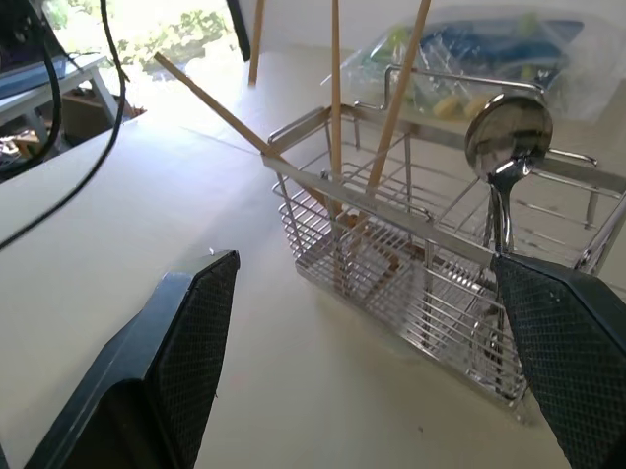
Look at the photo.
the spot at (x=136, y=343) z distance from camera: 6.1 cm
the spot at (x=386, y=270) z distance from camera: 32.5 cm
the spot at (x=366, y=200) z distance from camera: 22.1 cm
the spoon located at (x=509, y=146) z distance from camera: 21.4 cm
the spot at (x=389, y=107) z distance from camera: 25.9 cm
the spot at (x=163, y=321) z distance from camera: 6.4 cm
